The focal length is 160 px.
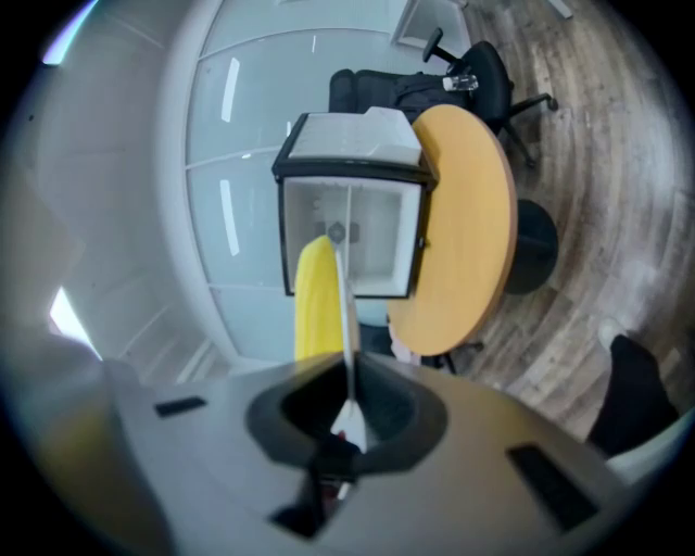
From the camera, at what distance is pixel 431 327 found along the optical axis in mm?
444

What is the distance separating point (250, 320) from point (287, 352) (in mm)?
555

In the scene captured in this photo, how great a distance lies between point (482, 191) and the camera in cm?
24.9

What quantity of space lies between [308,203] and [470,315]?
660mm

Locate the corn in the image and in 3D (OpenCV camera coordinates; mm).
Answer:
[316,304], at (-27, 24, 129)

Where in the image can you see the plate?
(345, 325)

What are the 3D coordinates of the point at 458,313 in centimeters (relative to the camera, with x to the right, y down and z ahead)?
(25.0, 8.9, 33.1)

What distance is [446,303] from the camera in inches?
14.97

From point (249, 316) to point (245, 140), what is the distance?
1.521 m

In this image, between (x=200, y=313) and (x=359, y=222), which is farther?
(x=200, y=313)

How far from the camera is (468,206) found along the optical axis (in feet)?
0.971

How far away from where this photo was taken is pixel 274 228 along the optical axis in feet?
3.644

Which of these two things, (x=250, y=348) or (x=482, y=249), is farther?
(x=250, y=348)

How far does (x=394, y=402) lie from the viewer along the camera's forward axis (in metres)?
0.064

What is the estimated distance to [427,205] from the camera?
1.565ft

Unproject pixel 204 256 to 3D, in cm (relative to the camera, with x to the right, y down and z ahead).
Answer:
(-131.2, -16.0, 118.8)

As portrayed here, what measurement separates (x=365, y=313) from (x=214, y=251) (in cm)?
142.3

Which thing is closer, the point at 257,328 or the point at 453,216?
the point at 453,216

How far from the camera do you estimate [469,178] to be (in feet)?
0.917
